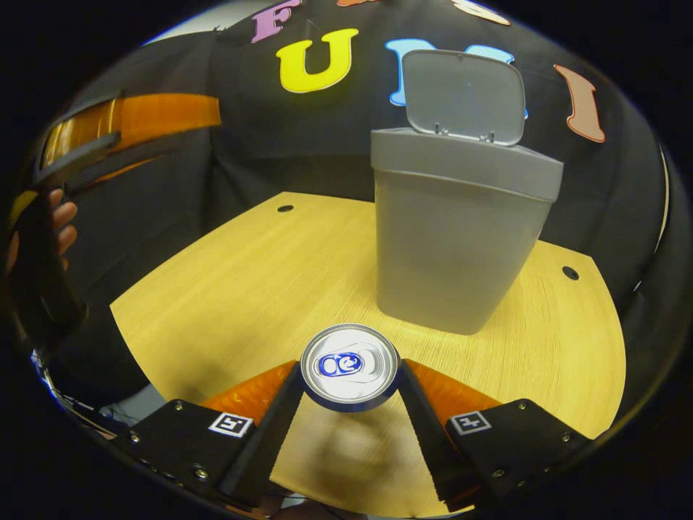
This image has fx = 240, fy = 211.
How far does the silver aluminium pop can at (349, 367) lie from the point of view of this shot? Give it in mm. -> Depth: 123 millimetres.
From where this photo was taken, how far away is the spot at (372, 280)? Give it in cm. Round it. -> The depth is 42 centimetres.
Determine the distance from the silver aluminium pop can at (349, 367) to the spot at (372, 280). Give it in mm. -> Approximately 300 millimetres.
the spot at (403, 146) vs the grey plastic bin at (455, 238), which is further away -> The farther one is the grey plastic bin at (455, 238).
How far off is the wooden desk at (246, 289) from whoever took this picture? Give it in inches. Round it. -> The depth is 16 inches.
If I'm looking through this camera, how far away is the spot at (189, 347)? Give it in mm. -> The spot at (189, 347) sits about 288 millimetres away.
